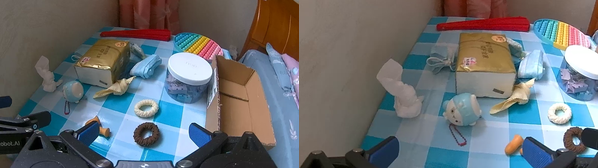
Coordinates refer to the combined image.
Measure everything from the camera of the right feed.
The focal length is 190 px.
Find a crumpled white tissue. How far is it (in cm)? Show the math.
Location: (401, 90)
Edges: (382, 67), (417, 116)
Span in pixels = sqrt((417 - 382)**2 + (116 - 67)**2) = 60 px
Real span ~ 9.2 cm
Distance from the camera = focal length * real span / span in pixels = 190 * 9.2 / 60 = 29.1 cm
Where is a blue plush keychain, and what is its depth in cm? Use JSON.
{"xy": [461, 110], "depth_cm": 25.7}
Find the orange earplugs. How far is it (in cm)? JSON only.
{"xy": [513, 144], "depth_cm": 24.7}
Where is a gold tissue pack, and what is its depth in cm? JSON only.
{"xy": [483, 65], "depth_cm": 29.4}
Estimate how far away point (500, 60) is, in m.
0.306
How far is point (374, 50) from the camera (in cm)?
28.2
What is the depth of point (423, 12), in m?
0.499
